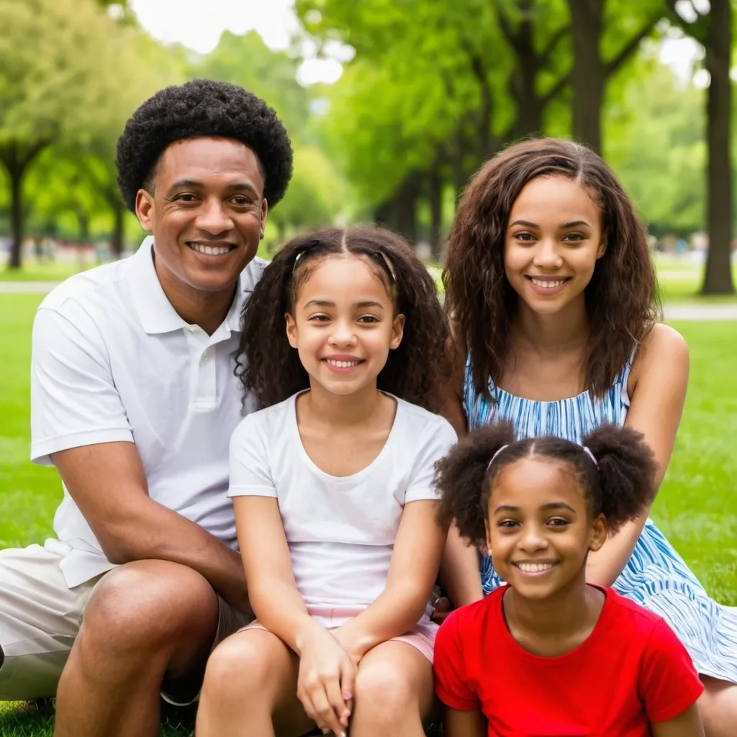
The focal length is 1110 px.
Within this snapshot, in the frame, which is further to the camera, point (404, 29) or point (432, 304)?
point (404, 29)

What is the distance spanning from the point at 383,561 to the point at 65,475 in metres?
0.94

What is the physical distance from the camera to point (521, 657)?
269 cm

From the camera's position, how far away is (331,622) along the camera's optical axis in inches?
115

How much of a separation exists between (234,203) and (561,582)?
1.56 meters

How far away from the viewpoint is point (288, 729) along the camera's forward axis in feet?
9.37

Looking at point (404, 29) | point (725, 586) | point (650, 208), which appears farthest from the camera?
point (650, 208)

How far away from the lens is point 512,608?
2.77 meters

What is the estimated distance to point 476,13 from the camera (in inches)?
821

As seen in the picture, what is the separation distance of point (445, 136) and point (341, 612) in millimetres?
31014

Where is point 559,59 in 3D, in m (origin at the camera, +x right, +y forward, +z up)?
(4.34, 25.20, 7.03)

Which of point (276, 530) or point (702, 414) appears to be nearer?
point (276, 530)

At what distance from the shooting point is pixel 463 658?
2.77 meters

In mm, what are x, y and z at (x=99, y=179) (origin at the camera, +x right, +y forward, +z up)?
(-9737, 40156, 6844)

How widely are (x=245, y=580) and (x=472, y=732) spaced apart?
0.78 metres

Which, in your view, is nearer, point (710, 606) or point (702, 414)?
point (710, 606)

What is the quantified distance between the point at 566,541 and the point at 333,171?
74.2m

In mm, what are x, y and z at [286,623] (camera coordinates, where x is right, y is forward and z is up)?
(-208, 2797, -644)

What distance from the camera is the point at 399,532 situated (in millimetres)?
3027

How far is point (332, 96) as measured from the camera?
47.5 meters

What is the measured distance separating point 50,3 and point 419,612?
112ft

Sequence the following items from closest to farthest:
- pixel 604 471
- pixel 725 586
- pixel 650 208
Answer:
1. pixel 604 471
2. pixel 725 586
3. pixel 650 208

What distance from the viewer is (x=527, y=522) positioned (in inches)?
104
